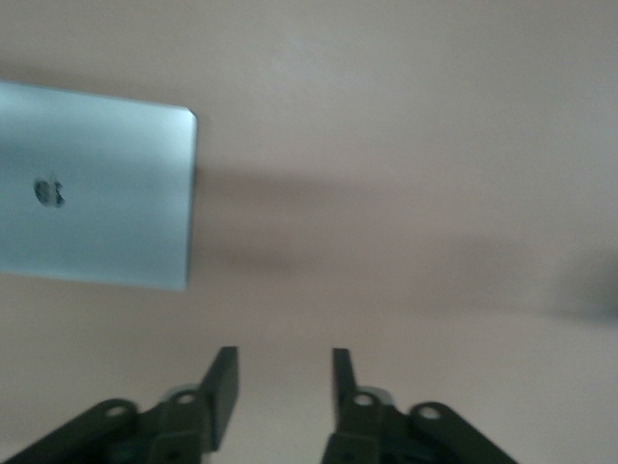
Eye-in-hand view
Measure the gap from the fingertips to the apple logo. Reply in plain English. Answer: Right now, the apple logo is 0.386m from the gripper tips.
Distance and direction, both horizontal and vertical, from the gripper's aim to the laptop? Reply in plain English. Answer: In the wrist camera view, aligning the jaws with the laptop takes a move of 0.220m to the left and 0.104m up.
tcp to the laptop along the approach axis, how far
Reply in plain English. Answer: The axial distance from the jaws to the laptop is 0.257m.
